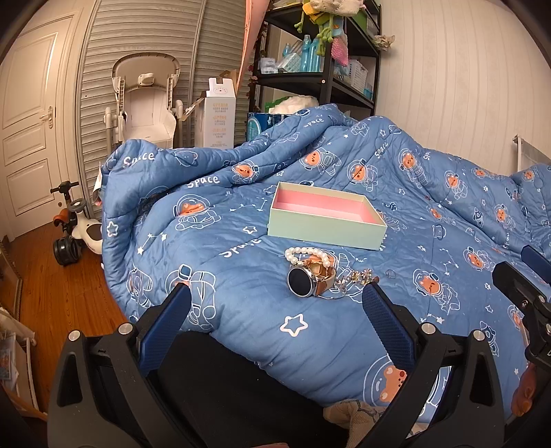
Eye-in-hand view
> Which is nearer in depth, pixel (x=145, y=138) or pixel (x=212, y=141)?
Between pixel (x=145, y=138) and pixel (x=212, y=141), the one more in the foreground is pixel (x=212, y=141).
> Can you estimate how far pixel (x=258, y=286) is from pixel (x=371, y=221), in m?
Taking depth into account, pixel (x=371, y=221) and pixel (x=258, y=286) are 0.270 m apart.
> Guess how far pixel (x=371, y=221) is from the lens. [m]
Seen from the camera, pixel (x=371, y=221) lies at a depth of 0.387 m.
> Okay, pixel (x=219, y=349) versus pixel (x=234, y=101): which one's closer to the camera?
In the depth comparison of pixel (x=219, y=349) and pixel (x=234, y=101), the closer one is pixel (x=219, y=349).
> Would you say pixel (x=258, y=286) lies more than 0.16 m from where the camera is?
yes
